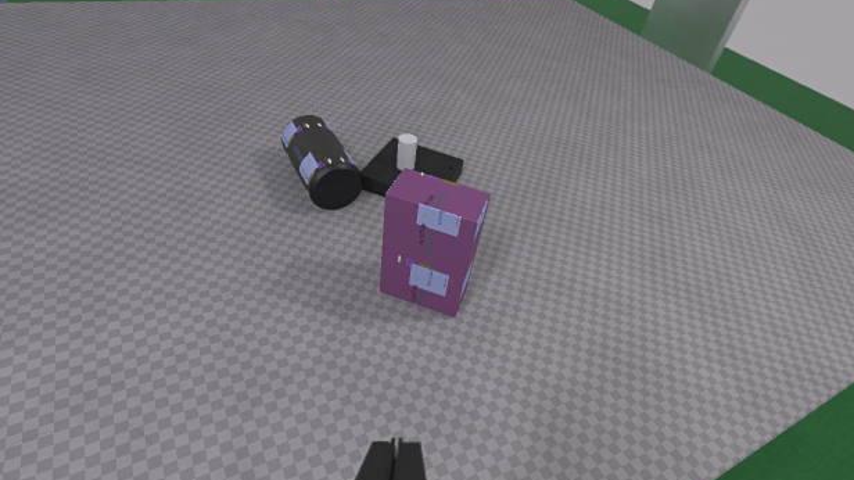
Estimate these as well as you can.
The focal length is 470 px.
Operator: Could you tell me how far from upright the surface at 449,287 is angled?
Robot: 0 degrees
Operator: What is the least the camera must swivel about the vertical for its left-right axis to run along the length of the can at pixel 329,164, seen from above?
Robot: 63 degrees
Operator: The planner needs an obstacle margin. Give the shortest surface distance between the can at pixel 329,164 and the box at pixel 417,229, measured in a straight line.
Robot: 0.11 m
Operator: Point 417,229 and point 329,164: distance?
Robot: 0.17 m
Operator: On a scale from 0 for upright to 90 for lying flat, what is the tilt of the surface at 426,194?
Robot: 90 degrees
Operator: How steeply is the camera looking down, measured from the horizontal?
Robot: 42 degrees
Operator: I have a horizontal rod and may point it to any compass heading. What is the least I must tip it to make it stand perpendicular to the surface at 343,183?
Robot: 0 degrees
